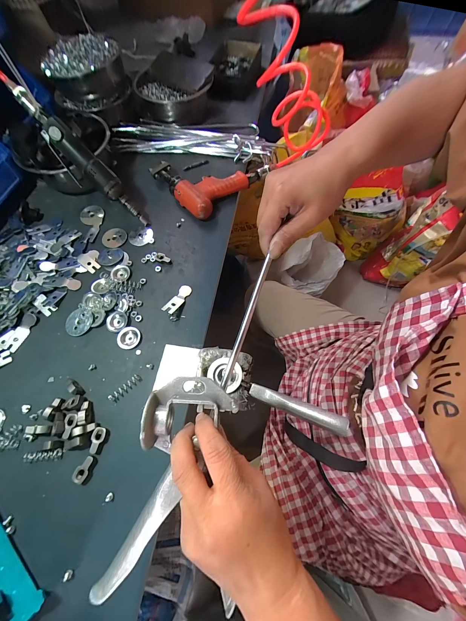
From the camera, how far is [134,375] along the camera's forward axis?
1.155 feet

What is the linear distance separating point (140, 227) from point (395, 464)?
0.513m

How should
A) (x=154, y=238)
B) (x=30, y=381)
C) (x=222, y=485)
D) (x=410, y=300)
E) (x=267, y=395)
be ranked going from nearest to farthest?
(x=222, y=485), (x=410, y=300), (x=267, y=395), (x=30, y=381), (x=154, y=238)

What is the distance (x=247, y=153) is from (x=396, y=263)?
75.4cm

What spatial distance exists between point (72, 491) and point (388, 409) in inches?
14.70

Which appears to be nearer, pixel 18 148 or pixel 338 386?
pixel 338 386

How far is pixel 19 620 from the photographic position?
0.244 metres

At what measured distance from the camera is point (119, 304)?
39.6cm

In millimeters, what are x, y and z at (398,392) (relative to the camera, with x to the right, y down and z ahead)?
(133, 66, 191)

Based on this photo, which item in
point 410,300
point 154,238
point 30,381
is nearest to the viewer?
point 410,300

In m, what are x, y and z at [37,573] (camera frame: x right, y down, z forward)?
(-0.217, 0.293, 0.265)

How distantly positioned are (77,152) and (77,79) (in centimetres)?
27.2

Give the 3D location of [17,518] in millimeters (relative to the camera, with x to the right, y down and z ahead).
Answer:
(-259, 250, 285)

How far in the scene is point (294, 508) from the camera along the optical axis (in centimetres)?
38.4

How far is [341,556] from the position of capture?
0.365m

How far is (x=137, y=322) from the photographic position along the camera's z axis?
0.387 m

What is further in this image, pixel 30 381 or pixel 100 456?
pixel 30 381

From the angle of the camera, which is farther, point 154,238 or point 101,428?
point 154,238

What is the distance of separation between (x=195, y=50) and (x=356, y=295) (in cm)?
112.5

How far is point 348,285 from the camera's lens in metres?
1.063

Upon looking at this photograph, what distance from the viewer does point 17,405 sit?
13.38 inches

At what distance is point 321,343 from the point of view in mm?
499

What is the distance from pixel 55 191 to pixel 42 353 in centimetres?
38.2
